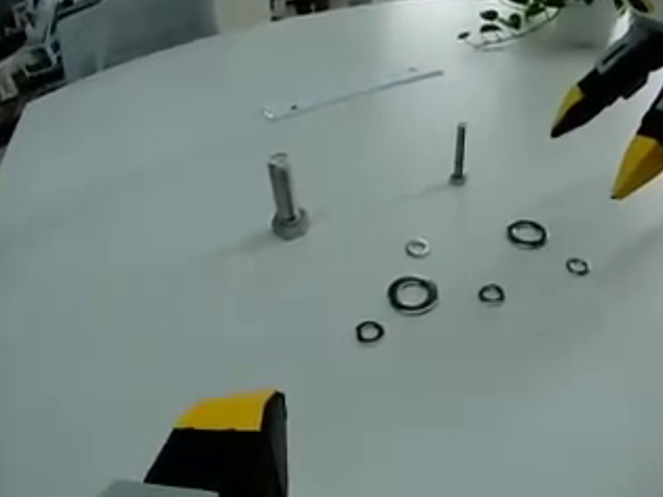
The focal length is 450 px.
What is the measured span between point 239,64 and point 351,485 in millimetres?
767

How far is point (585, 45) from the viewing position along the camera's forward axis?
29.82 inches

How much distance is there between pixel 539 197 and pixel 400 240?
0.470ft

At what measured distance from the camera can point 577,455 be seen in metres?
0.20

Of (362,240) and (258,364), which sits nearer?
(258,364)

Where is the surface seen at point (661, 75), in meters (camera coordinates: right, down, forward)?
(0.602, -0.330, 0.621)

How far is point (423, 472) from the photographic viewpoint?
21.3cm

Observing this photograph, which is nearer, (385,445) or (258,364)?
(385,445)

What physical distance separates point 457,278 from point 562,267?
0.08 metres

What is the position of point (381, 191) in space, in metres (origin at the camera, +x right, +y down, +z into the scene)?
(0.046, -0.053, 0.414)

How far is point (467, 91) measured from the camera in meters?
0.59

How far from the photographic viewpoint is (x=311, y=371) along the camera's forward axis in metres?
0.28

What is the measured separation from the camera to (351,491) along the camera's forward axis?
0.695 feet

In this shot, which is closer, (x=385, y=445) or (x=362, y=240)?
(x=385, y=445)

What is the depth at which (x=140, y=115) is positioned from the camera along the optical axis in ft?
2.14

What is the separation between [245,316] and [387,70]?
0.52m

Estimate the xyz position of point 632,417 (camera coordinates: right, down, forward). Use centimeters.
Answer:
(16.5, 10.6, 20.4)

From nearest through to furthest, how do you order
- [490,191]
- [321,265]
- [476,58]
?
[321,265] → [490,191] → [476,58]

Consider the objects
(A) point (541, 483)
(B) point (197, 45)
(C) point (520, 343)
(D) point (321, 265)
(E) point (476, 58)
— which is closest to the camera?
(A) point (541, 483)

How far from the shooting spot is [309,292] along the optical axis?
0.33 metres

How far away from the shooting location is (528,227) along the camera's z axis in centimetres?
34.8

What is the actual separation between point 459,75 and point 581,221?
39.7 centimetres

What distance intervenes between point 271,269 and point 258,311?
0.04 metres
